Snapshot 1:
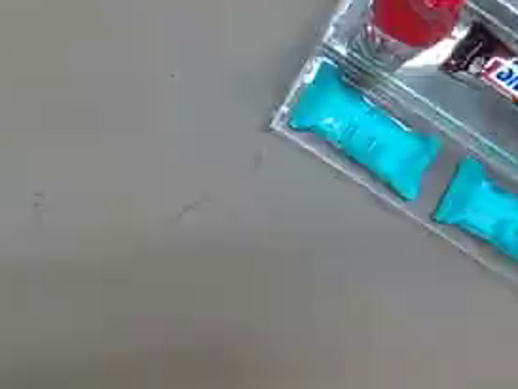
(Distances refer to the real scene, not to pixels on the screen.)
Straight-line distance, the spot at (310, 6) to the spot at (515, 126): 195 mm.
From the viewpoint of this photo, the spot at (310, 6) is 625 mm away.
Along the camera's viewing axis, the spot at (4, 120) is 643 mm out.
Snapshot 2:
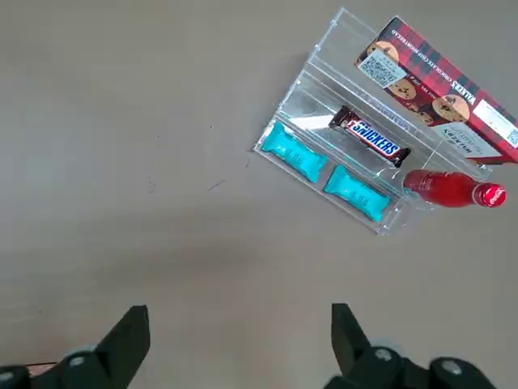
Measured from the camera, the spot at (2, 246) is 626 mm away.
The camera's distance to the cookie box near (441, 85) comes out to 376 mm.
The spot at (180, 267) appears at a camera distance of 638 mm.
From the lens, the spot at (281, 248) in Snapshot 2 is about 638 mm away.
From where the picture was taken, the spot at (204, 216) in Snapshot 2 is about 627 mm away.
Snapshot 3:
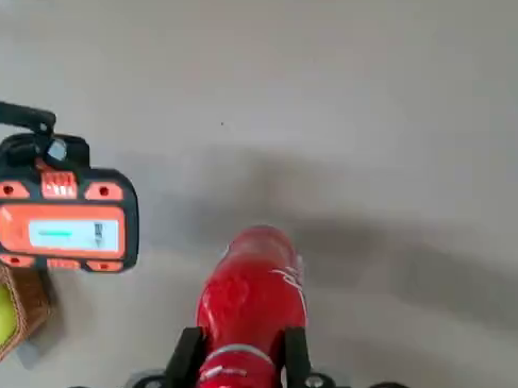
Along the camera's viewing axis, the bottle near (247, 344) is 134 mm out.
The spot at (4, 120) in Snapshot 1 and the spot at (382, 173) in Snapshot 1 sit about 324 mm from each other.
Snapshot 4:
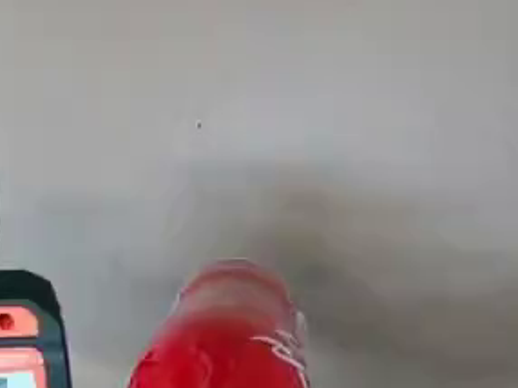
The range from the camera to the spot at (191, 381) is 156 mm.
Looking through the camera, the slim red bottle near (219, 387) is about 154 mm away.
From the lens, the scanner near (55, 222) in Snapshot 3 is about 270 mm away.
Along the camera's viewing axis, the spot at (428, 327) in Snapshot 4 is 404 mm out.
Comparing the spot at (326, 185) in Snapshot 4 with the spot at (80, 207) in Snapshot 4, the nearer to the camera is the spot at (326, 185) in Snapshot 4.
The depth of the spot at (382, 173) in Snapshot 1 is 605 mm.
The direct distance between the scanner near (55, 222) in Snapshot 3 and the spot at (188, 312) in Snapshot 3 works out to 308 mm.
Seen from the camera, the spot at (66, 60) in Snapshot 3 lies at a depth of 716 mm.
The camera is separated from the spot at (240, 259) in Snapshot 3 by 183 mm.
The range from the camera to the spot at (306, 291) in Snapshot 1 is 644 mm.
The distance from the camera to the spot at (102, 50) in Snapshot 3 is 657 mm.
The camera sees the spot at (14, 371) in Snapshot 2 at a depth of 92 mm.
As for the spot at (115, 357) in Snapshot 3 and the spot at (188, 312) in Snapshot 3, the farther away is the spot at (115, 357) in Snapshot 3.
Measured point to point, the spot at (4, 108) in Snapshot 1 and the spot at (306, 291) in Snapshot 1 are 302 mm apart.
